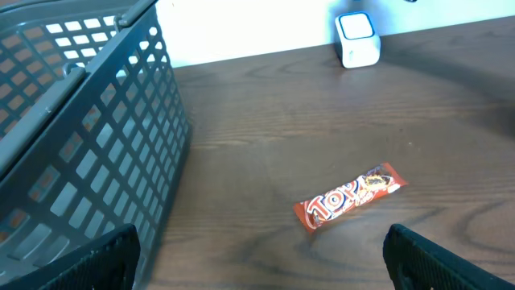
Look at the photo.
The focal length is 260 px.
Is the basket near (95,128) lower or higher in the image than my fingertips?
Higher.

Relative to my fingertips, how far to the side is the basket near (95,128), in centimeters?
15.1 centimeters to the left.

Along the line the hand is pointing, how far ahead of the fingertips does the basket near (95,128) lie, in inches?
Around 5.9 inches.

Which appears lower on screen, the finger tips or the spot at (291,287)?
The spot at (291,287).

